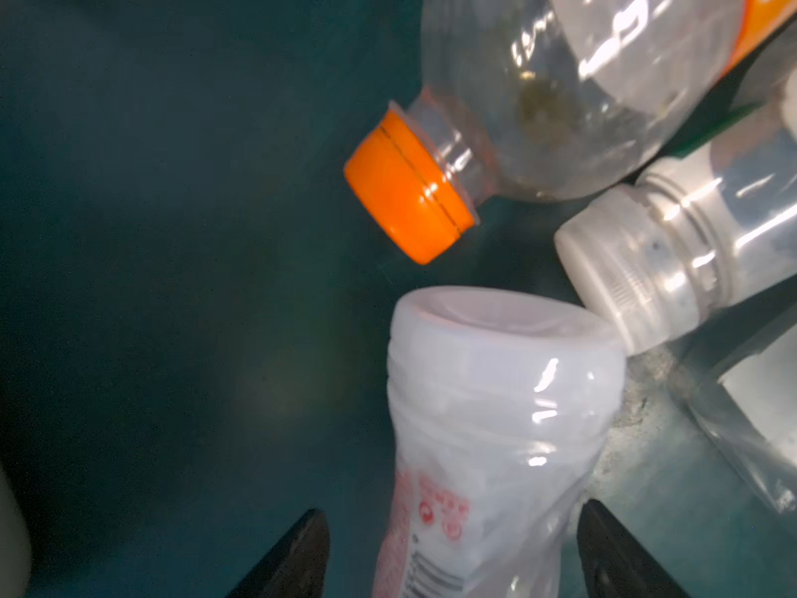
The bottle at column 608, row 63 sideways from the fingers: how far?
3.0 cm right
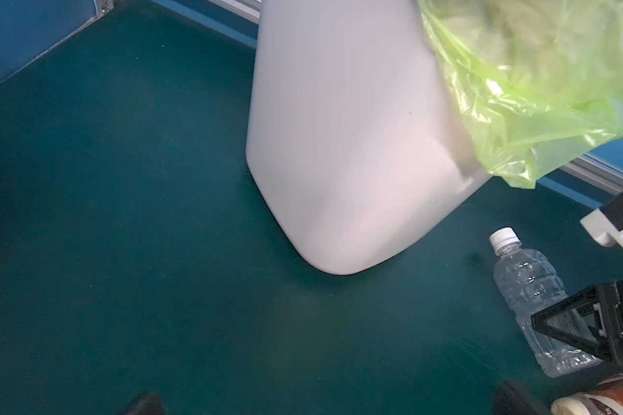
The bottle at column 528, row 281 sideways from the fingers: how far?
23.2 cm right
